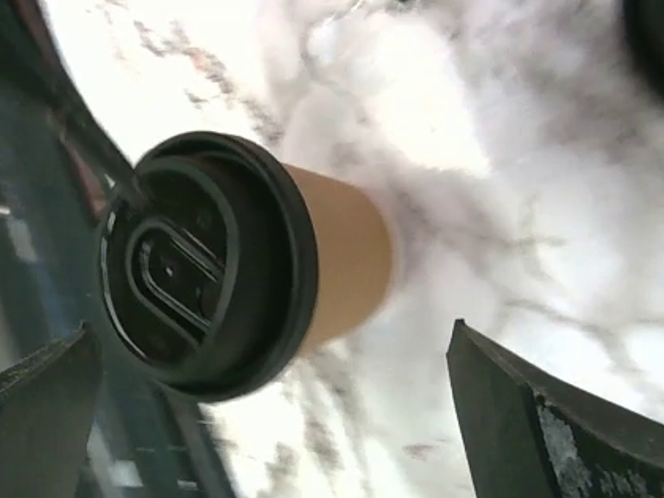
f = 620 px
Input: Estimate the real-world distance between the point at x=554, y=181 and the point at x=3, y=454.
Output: 197 millimetres
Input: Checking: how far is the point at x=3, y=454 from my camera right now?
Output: Approximately 98 millimetres.
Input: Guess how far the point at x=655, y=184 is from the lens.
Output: The camera is 212 millimetres from the point at x=655, y=184.
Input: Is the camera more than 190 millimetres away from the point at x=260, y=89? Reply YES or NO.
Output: YES
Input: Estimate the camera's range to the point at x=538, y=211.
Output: About 233 millimetres.
